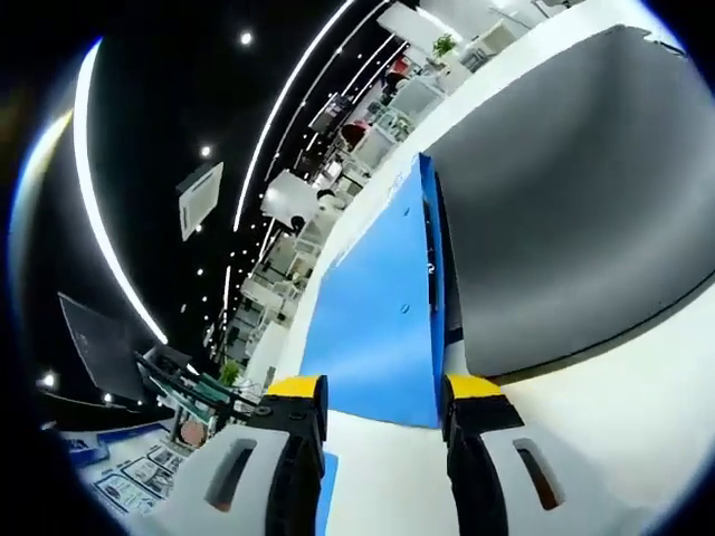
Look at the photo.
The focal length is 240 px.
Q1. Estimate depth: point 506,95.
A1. That's 0.174 m.

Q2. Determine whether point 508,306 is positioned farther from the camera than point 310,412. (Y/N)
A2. Y.

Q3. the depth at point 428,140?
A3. Maybe 0.482 m.

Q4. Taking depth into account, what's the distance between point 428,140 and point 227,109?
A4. About 3.247 m apart.

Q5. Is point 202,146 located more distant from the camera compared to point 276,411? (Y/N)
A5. Y.

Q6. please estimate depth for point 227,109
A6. Looks like 2.063 m.

